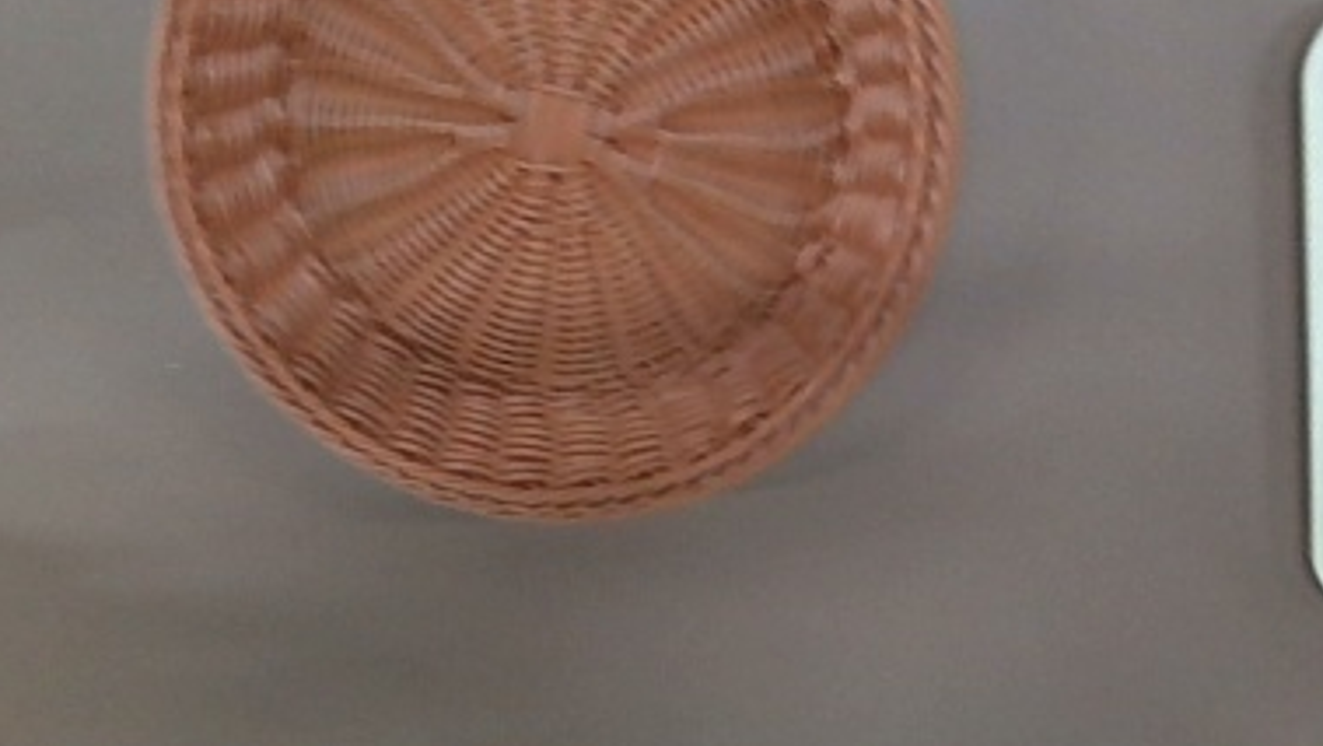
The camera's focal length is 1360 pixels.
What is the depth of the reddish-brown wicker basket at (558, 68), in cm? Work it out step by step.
Real size: about 28.6 cm
Edges: (155, 108), (953, 108)
Apparent size = 953 - 155 = 798 px
Distance = focal length * real size / apparent size = 1360 * 28.6 / 798 = 48.7 cm
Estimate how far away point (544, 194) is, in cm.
54.0
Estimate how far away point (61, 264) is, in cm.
56.1
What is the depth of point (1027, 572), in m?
0.593
